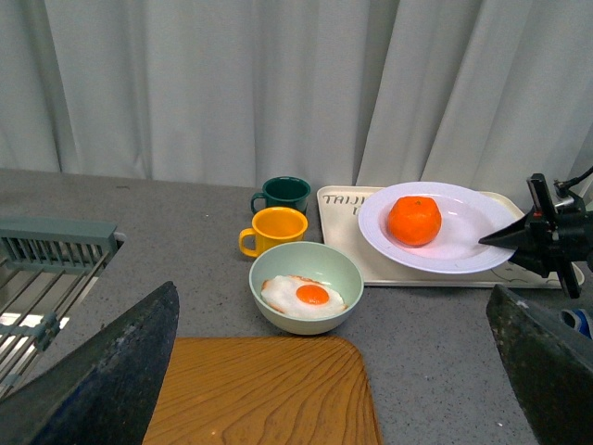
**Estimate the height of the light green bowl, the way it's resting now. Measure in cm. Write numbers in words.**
five centimetres

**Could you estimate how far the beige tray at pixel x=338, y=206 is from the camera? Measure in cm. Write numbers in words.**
sixty-eight centimetres

